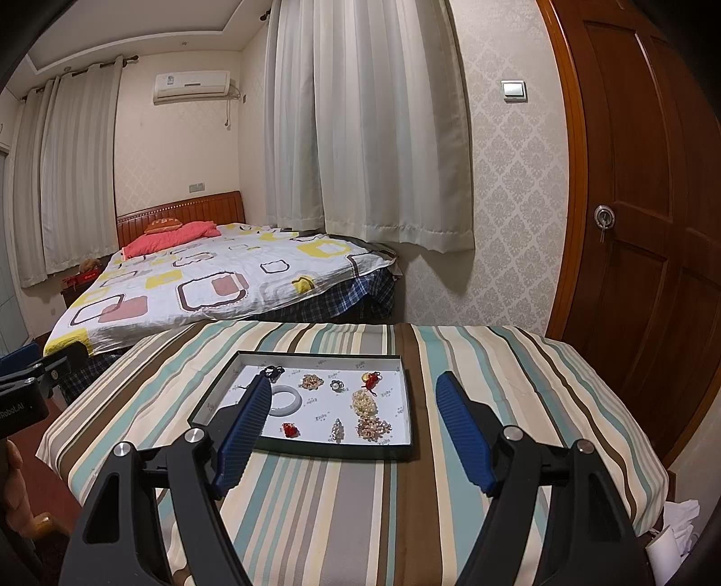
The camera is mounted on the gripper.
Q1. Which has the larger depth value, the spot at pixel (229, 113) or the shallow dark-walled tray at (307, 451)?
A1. The spot at pixel (229, 113).

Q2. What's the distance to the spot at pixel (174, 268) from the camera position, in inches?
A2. 44.6 in.

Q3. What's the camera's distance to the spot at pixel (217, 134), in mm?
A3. 2245 mm.

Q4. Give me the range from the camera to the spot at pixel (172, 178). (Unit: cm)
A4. 211.6 cm.

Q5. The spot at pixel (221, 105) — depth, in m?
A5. 2.120 m.

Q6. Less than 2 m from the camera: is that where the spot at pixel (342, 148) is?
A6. Yes.

